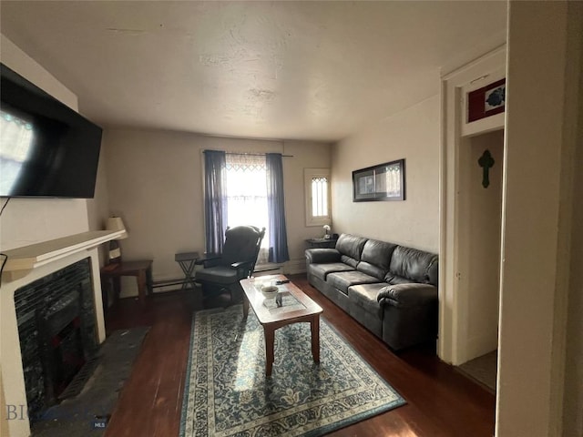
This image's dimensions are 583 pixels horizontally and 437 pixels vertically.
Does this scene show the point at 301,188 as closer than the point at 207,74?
No

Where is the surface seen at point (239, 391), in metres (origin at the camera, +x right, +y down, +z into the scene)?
(-0.39, 1.29, 1.82)

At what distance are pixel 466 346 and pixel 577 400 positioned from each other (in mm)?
2275

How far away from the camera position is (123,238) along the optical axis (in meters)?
3.65

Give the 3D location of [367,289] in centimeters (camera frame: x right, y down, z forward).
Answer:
(85, 79, 271)

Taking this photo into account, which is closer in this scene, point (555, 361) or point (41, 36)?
point (555, 361)

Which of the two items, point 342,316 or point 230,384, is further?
point 342,316

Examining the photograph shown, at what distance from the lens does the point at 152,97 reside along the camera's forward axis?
2529 mm

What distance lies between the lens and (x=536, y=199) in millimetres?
383

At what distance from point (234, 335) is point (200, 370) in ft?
1.78

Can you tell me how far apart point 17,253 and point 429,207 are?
347cm

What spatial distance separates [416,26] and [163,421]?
306 centimetres

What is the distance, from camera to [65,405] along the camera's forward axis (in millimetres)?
1734

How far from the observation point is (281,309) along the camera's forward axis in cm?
215

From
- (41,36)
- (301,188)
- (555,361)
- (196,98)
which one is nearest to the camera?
(555,361)

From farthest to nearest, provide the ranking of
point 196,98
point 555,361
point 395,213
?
point 395,213 > point 196,98 > point 555,361

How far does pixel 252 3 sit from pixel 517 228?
167 cm

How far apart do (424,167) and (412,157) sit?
0.24 meters

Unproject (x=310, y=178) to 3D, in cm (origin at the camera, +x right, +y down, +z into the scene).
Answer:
(36, -77, 470)

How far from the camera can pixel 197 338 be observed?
2545 millimetres

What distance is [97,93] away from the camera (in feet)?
7.91

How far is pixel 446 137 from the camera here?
2029mm

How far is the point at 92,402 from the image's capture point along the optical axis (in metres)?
1.75
